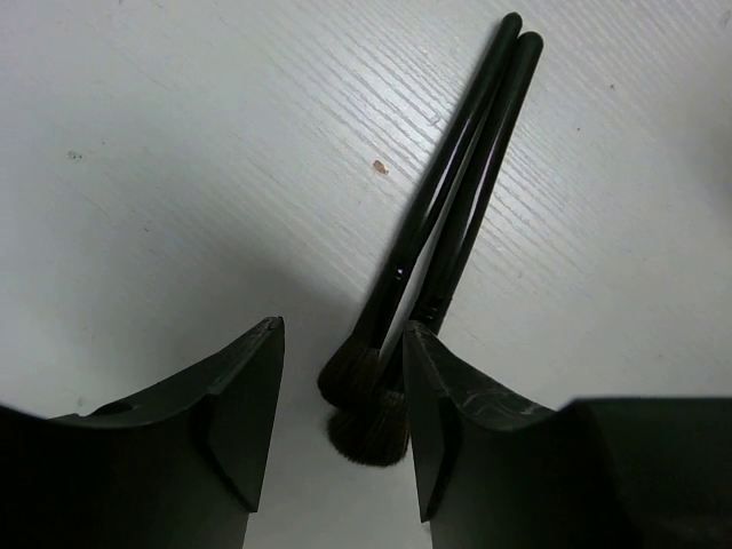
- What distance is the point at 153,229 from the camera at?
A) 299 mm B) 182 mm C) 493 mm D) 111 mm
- B) 182 mm
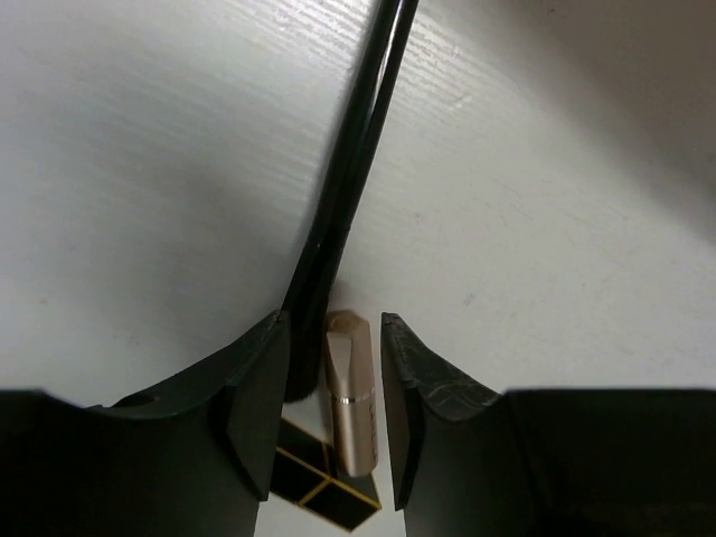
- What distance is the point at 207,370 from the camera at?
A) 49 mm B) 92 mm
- B) 92 mm
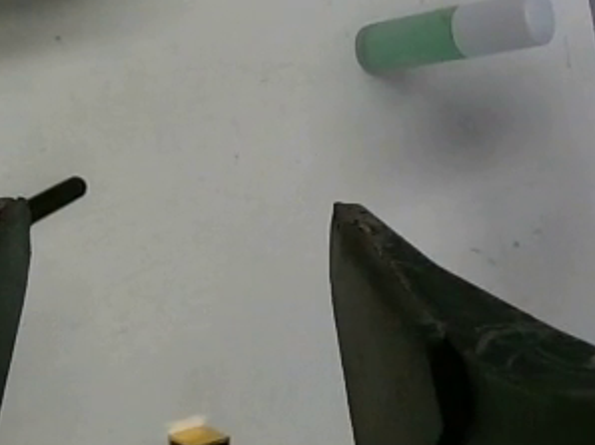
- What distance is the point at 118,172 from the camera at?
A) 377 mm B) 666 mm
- A) 377 mm
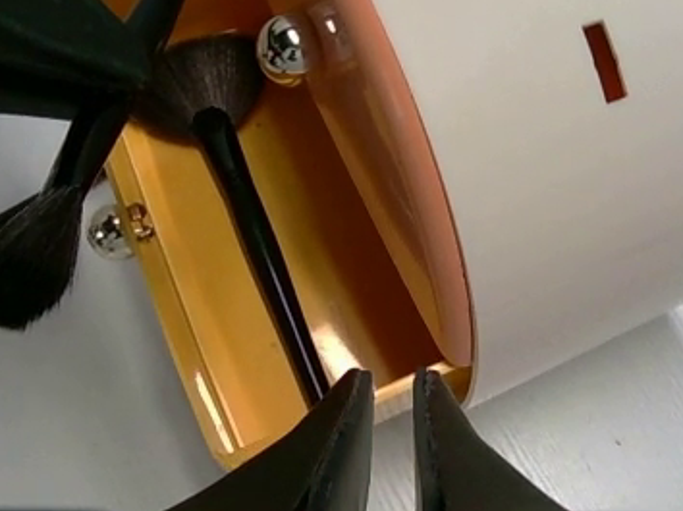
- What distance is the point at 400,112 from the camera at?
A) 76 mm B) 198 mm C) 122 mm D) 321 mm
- B) 198 mm
